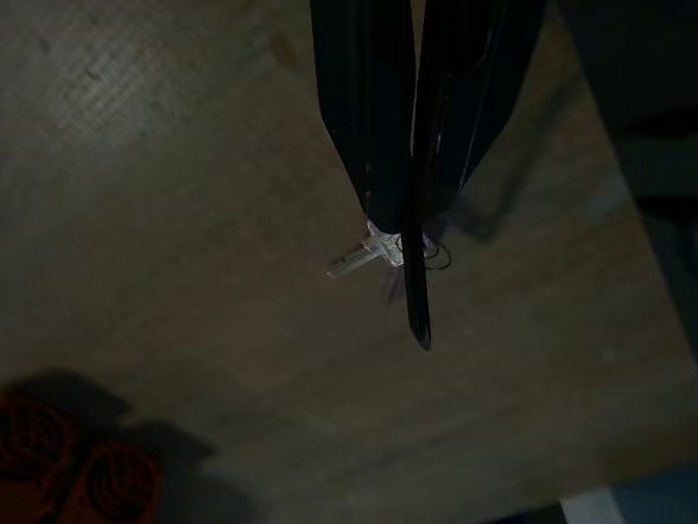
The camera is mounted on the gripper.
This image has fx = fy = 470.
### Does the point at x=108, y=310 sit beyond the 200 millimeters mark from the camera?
yes

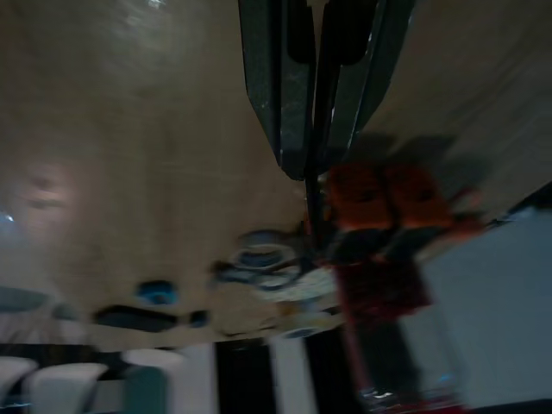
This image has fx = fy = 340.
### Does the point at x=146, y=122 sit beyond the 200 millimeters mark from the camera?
yes

